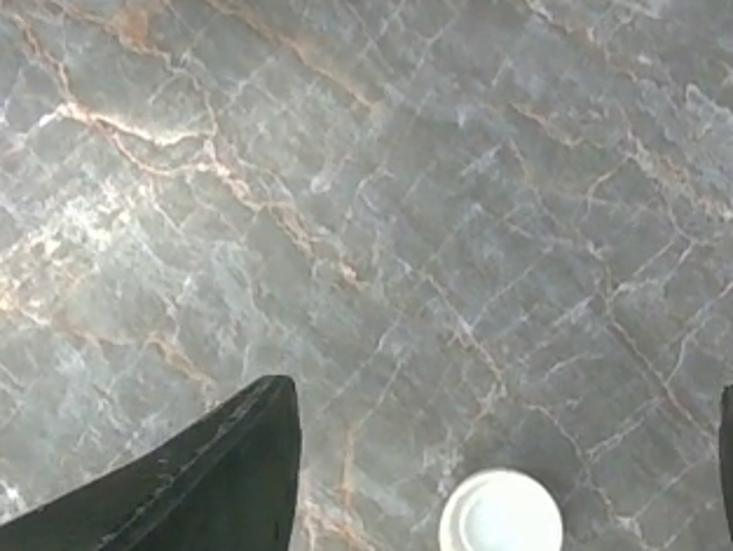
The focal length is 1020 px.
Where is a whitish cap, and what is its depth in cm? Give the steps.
Location: (499, 533)
Edge pixels: (439, 532), (563, 532)
Apparent size = 563 - 439 = 124 px
Physical size ~ 3.3 cm
Depth = focal length * physical size / apparent size = 1020 * 3.3 / 124 = 27.1 cm
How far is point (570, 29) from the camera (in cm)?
27.6
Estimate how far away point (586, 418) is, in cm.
27.2
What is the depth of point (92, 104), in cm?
26.6
